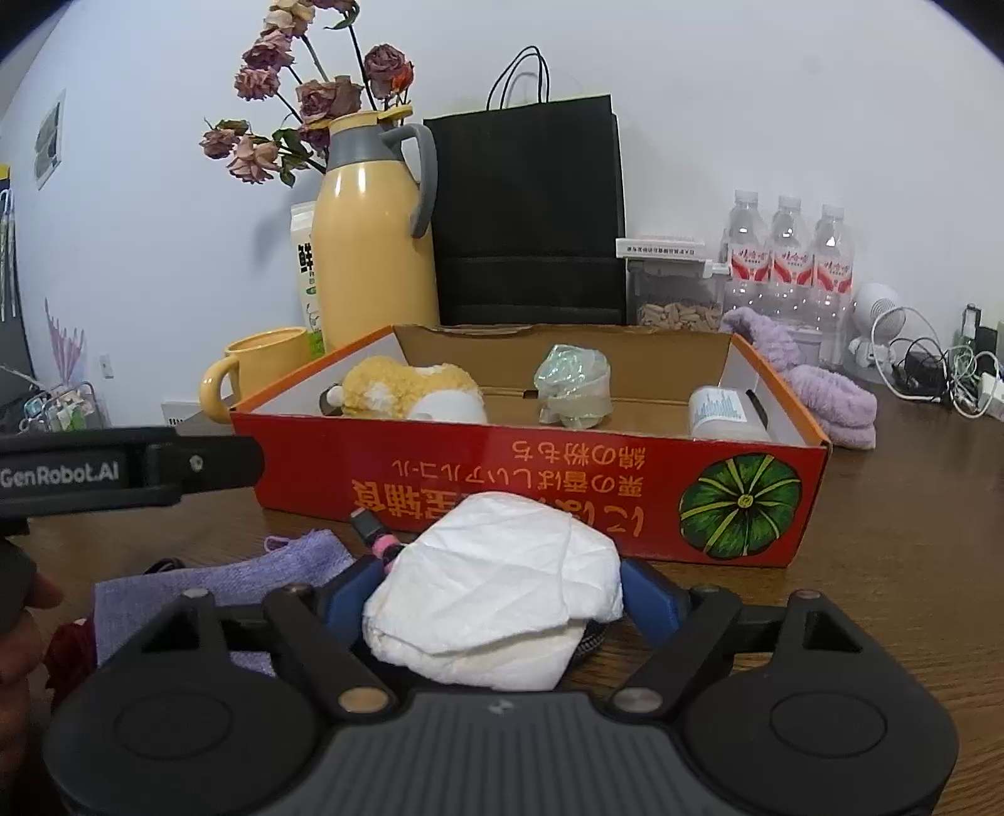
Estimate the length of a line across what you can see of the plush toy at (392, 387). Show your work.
Physical size: about 10.4 cm
Opposite edges: (336, 384), (480, 393)
Size in the image = sqrt((480 - 336)^2 + (393 - 384)^2) = 144 px
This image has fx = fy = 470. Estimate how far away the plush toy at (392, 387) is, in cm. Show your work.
Distance from the camera = focal length * physical size / size in the image = 470 * 10.4 / 144 = 33.9 cm
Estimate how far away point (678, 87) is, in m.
0.450
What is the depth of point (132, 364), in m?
1.078
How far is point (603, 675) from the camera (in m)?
0.162
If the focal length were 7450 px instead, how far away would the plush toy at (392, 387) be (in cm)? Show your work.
Distance from the camera = focal length * physical size / size in the image = 7450 * 10.4 / 144 = 538.1 cm
